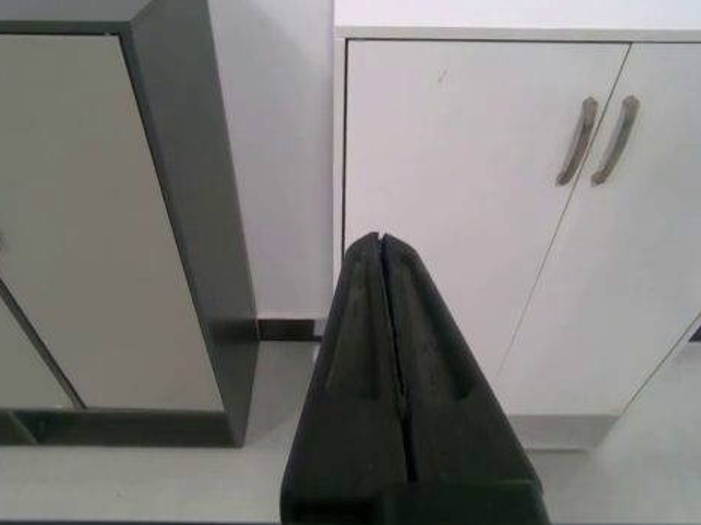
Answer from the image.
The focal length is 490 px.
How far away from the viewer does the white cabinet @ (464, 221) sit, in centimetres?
55.7
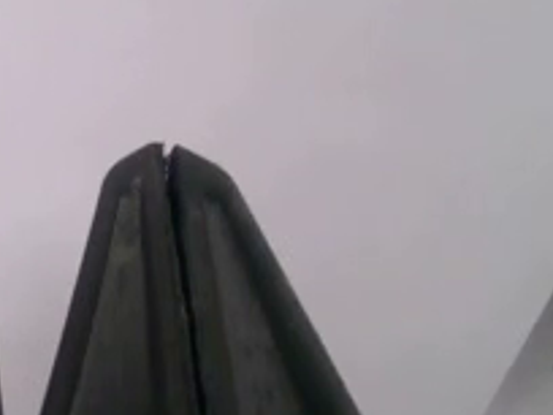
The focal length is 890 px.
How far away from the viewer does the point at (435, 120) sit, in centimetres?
32.3
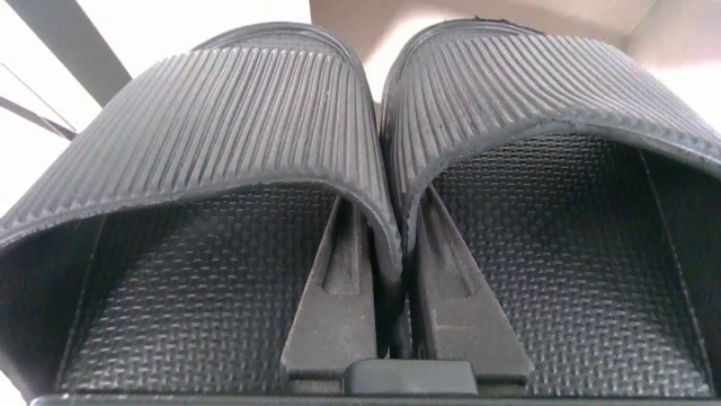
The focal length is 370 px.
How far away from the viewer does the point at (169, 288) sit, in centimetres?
10.4
